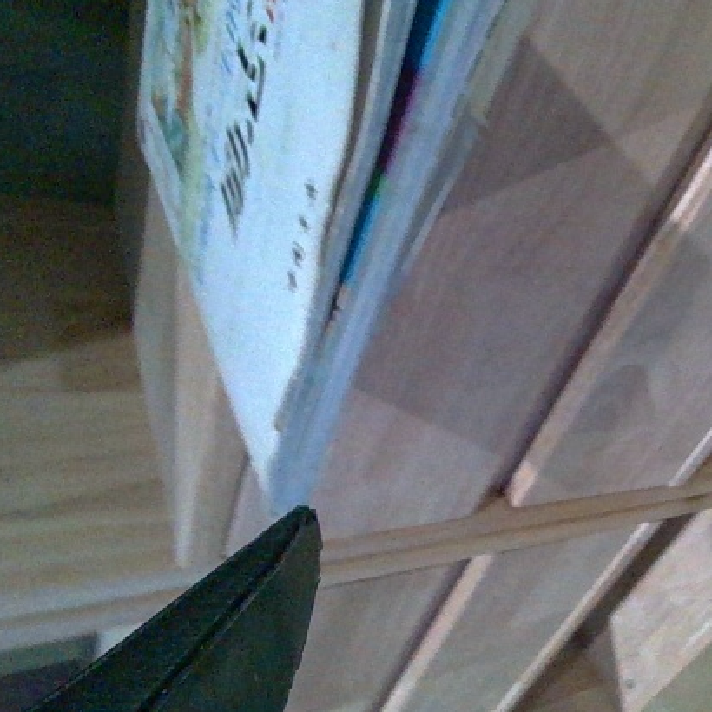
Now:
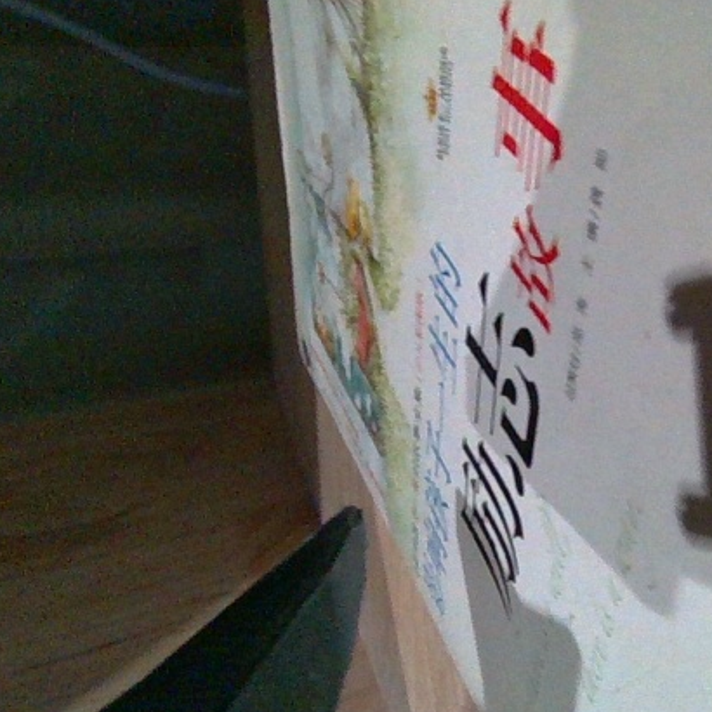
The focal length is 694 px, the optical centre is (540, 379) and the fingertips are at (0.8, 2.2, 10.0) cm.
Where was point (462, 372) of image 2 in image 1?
[234, 75]
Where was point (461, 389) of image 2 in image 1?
[232, 89]
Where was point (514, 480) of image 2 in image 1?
[248, 136]
